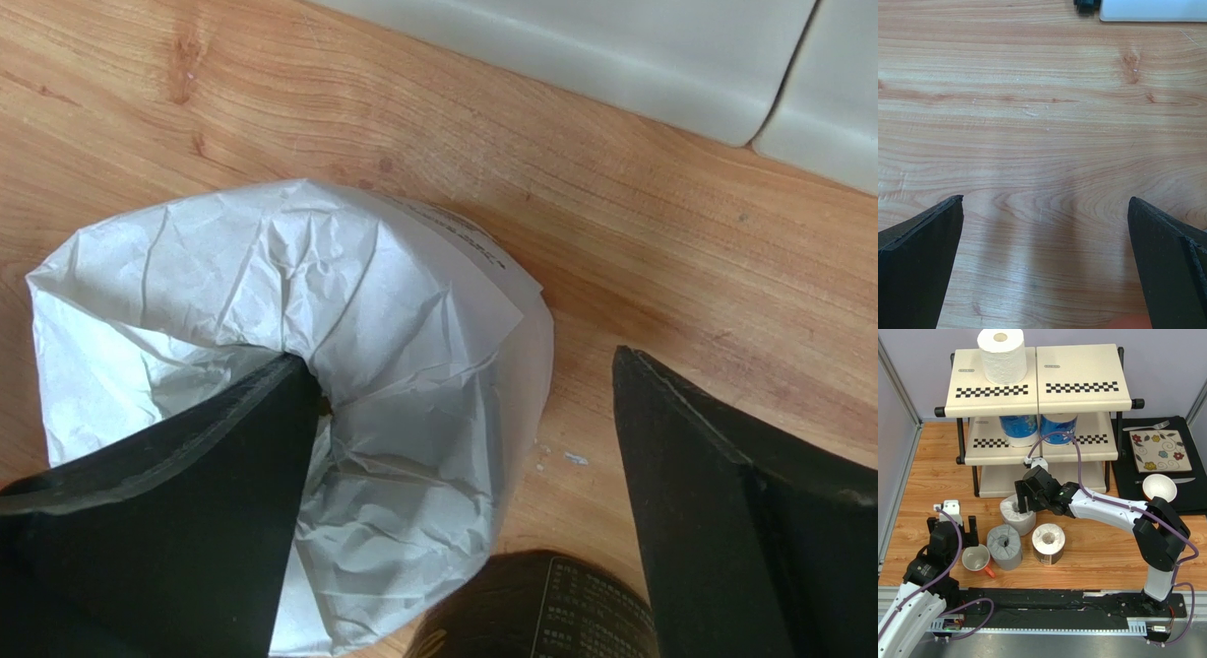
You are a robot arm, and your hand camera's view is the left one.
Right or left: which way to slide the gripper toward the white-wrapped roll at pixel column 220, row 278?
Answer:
left
